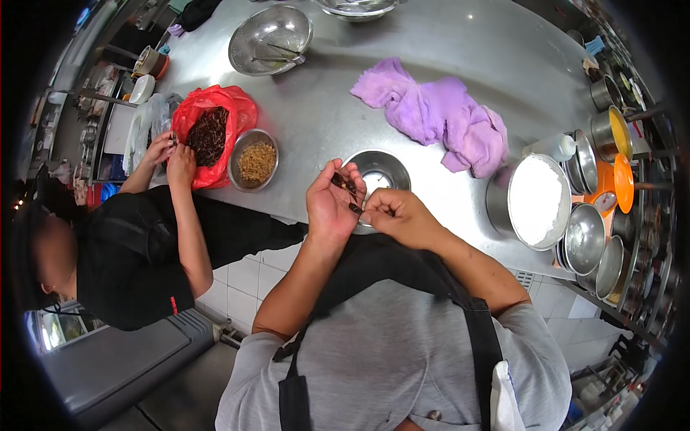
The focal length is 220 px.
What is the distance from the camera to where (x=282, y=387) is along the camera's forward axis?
0.164m

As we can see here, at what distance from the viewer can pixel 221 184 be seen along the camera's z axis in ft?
1.779

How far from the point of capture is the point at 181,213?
0.417 m

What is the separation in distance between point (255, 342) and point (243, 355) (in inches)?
1.25

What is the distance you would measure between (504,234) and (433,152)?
0.877ft

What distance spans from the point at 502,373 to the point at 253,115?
0.696 m

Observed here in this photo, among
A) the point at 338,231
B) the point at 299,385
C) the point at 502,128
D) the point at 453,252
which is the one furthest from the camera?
the point at 502,128

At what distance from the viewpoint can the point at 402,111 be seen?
430 mm

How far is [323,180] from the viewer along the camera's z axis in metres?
0.343

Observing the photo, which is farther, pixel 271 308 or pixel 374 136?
pixel 374 136

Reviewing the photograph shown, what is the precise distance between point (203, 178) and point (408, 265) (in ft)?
1.735

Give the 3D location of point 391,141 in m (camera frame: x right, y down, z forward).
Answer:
(0.094, -0.182, 0.479)

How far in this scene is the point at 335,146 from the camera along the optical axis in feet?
1.633

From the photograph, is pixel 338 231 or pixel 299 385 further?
pixel 338 231

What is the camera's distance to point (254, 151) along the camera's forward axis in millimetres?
509

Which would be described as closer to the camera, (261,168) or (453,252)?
(453,252)

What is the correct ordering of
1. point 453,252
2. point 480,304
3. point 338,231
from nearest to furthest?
1. point 480,304
2. point 453,252
3. point 338,231

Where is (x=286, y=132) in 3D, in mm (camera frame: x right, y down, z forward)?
(-163, -224, 517)

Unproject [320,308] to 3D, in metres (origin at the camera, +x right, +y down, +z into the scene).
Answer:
(-0.039, 0.115, 0.270)

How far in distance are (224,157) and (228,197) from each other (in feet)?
0.465

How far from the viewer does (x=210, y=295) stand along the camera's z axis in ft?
5.257

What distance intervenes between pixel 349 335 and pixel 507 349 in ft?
0.580

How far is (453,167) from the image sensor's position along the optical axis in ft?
1.498
